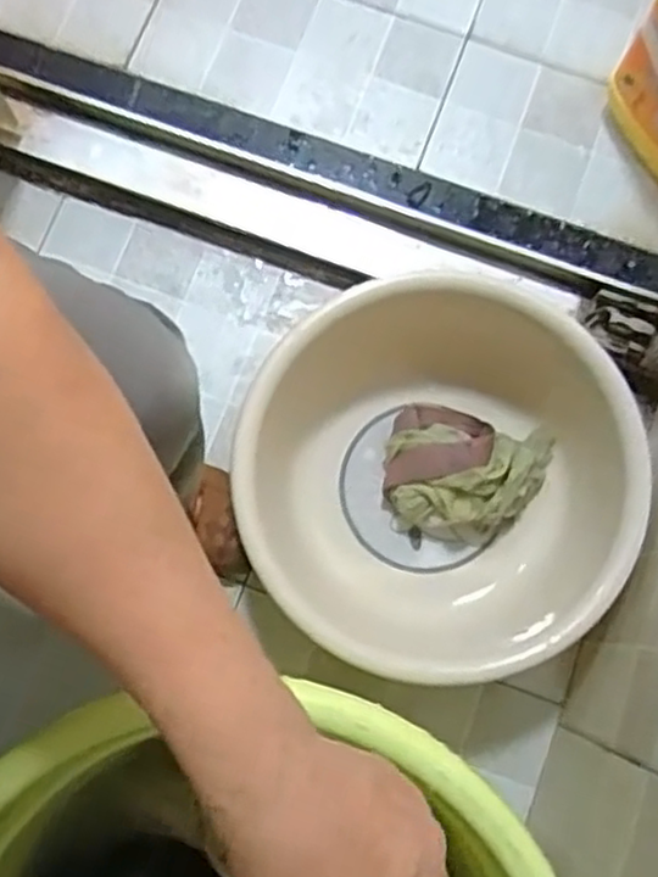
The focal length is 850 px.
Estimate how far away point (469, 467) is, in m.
0.70
